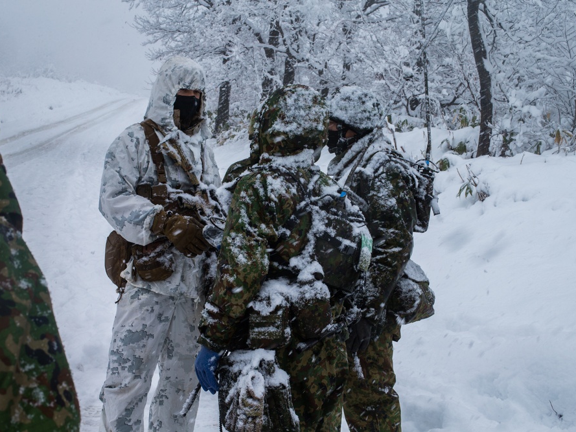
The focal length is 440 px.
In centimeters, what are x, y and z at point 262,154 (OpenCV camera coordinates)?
(-11, -26, 191)

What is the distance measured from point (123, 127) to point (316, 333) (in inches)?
708

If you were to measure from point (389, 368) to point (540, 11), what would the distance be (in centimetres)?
934

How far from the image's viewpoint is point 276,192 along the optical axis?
1741 millimetres

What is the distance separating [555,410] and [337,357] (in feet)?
5.94

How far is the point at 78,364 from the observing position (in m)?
3.48

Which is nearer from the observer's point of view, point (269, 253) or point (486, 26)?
point (269, 253)

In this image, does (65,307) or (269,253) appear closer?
(269,253)

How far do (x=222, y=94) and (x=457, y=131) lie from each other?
36.5 ft

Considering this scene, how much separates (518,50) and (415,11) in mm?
2813

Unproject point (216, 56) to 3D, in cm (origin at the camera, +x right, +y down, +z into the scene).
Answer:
(-238, -532, 1483)

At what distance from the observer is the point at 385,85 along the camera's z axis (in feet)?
35.2

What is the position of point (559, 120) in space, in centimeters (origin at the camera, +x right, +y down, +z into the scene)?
(476, -167, 781)

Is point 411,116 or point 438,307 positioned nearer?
point 438,307

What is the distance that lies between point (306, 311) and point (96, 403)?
2.16m

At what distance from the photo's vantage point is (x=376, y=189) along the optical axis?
2.36 meters

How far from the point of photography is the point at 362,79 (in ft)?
44.7

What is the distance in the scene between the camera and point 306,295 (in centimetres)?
177

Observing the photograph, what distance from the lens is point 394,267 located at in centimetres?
233

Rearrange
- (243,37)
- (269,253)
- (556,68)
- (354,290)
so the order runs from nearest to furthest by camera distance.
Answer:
(269,253) → (354,290) → (556,68) → (243,37)

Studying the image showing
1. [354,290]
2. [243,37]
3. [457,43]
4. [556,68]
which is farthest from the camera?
[243,37]

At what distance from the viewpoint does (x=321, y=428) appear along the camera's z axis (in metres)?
1.92

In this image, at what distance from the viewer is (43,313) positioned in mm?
833
